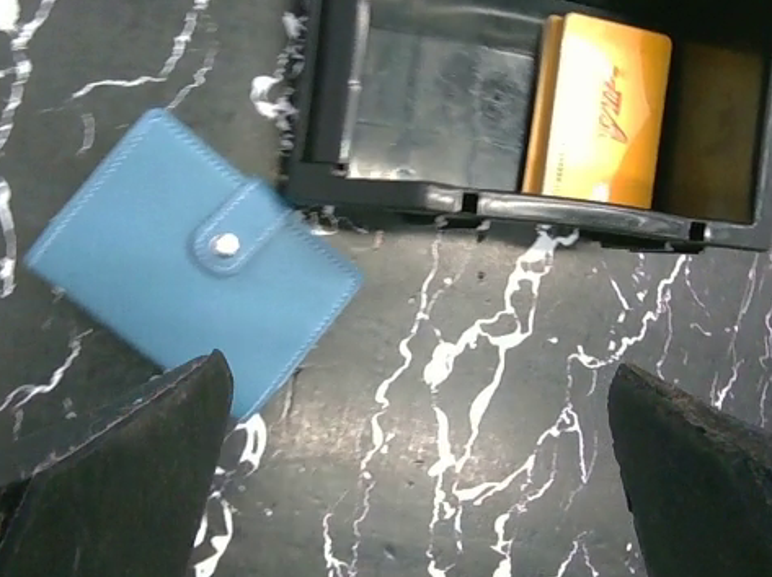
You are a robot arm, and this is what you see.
Input: Along the approach direction, how far is the black tray near (x=430, y=8) past the fingertips?
[A] 19 cm
[B] 78 cm
[C] 158 cm
[D] 39 cm
Output: A
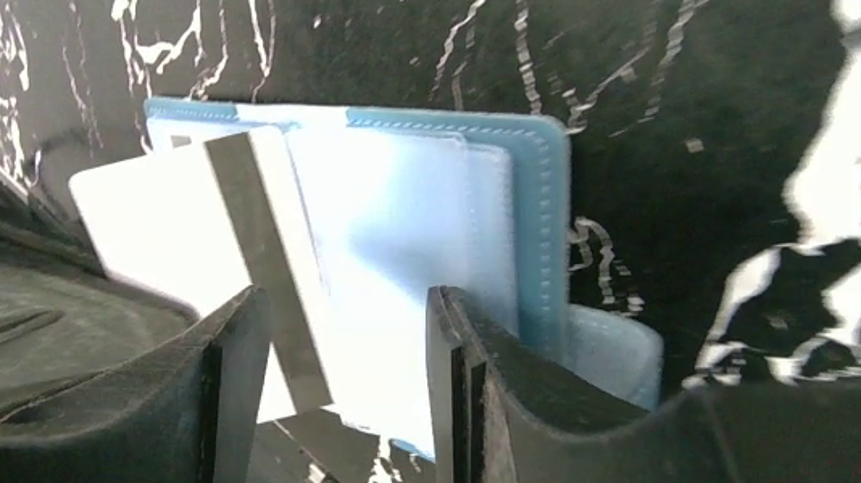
Input: Along the approach direction, how far is the white credit card near (x=195, y=222) past the fingertips? A rough figure will do.
Output: 2 cm.
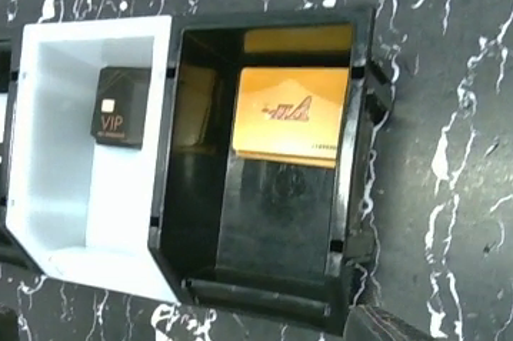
Input: Along the approach direction, how far is the gold card near (x=287, y=106) past the fingertips?
[A] 13 cm
[B] 36 cm
[C] 22 cm
Output: C
